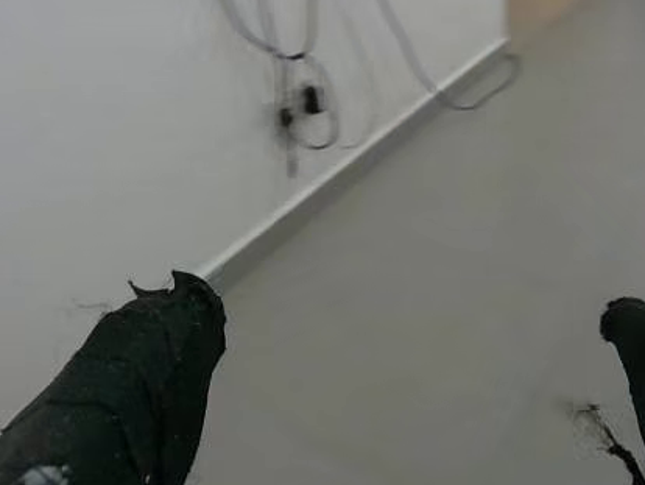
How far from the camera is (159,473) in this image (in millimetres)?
80

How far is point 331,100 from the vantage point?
4.639 feet

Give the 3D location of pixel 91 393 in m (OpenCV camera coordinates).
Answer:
(-0.025, 0.016, 0.072)

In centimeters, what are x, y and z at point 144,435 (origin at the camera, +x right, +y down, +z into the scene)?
(-2.0, 2.2, 7.5)

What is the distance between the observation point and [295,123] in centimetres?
134.9

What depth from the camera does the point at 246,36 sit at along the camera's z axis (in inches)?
46.63

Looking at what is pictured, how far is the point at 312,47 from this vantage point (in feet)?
4.327

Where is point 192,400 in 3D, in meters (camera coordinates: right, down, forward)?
(-0.018, 0.022, 0.092)

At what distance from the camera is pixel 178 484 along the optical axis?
0.283 feet

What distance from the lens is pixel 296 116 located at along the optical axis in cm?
134.7

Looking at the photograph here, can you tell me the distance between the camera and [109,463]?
69mm

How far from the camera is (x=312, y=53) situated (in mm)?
1323
